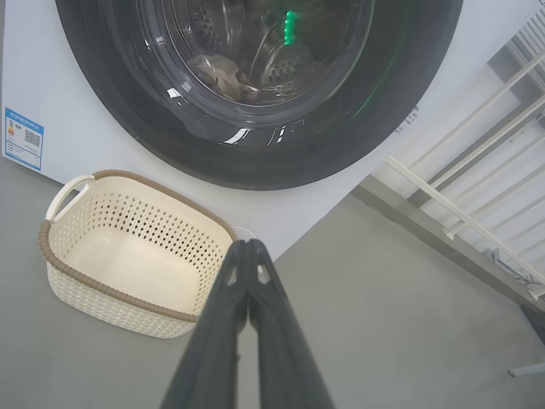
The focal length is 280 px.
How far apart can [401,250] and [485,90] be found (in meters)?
0.793

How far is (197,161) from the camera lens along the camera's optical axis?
409 millimetres

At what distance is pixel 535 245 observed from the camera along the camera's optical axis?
68.16 inches

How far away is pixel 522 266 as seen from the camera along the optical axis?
5.952 feet

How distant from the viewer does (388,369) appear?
2.358 ft

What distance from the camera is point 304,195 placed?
0.502 metres

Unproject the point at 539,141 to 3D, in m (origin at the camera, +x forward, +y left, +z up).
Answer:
(1.330, -1.281, 0.304)

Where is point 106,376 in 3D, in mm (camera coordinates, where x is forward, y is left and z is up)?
(372, 235, -245)

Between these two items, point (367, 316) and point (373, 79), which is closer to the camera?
point (373, 79)

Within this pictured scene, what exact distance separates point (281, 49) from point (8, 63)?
1.297 ft

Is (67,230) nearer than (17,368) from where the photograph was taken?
No

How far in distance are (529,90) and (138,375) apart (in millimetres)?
1766

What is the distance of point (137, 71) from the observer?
34.7cm

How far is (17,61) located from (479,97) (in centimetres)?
157.8

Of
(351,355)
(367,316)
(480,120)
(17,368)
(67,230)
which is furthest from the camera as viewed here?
(480,120)

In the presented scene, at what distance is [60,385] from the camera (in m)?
0.336

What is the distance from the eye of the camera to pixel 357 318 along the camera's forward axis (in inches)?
30.74

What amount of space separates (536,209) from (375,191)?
0.962 metres

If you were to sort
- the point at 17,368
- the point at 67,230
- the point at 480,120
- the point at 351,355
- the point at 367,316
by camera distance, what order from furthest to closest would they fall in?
the point at 480,120, the point at 367,316, the point at 351,355, the point at 67,230, the point at 17,368

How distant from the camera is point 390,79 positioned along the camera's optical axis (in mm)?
340

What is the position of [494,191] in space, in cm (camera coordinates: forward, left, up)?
(155.1, -122.5, 7.0)

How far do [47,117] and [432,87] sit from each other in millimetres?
580
